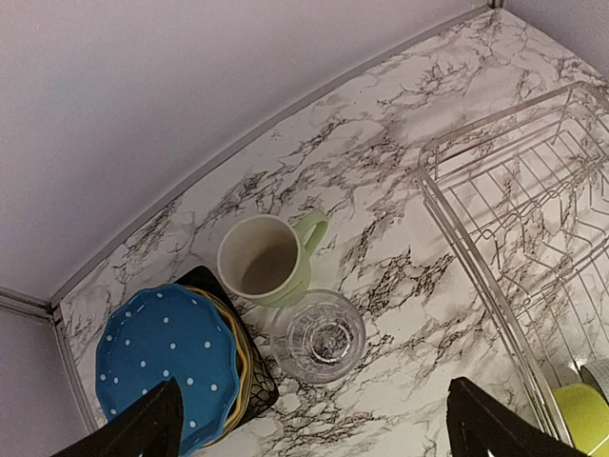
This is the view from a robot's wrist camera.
### In which direction, left or right, would the blue dotted plate at (162, 362) travel across the frame if it were taken away from the middle?
Left

### Which word, left or right, makes 'the pale green mug is not to the ___ of the gripper' true from the camera's view?
Right

### When listing objects in order starting from the image's left edge, does the pale green mug come before or after the gripper?
Before

### With pixel x increasing to the right, is the image centre's x minus the blue dotted plate at (162, 362)'s x-coordinate negative or positive?
Positive

